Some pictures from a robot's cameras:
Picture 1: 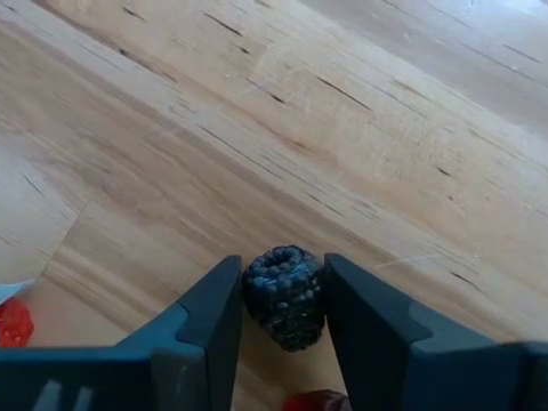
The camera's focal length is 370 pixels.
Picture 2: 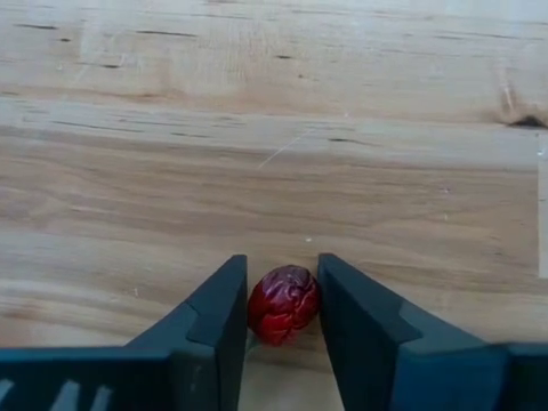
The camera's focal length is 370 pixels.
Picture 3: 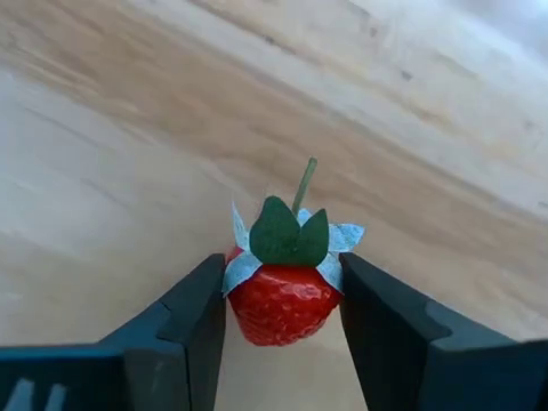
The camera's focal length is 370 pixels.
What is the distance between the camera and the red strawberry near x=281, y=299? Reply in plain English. From the viewpoint of this photo, the red strawberry near x=281, y=299 is 9.2 cm away.
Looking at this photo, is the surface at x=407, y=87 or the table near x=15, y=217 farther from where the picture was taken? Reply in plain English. Out of the surface at x=407, y=87 and the table near x=15, y=217, the one further from the camera is the surface at x=407, y=87.
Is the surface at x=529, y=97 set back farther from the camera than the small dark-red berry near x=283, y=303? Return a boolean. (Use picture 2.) True
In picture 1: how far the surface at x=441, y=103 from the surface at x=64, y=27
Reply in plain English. distance from the surface at x=441, y=103 to the surface at x=64, y=27 is roughly 12.5 cm
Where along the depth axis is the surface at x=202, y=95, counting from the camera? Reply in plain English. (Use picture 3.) From the lens, the surface at x=202, y=95 is about 11.8 cm away.
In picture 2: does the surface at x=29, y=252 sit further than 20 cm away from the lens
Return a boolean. False
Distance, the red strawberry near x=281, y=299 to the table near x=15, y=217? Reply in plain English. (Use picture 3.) A straight line from the red strawberry near x=281, y=299 to the table near x=15, y=217 would be 8.1 cm long.
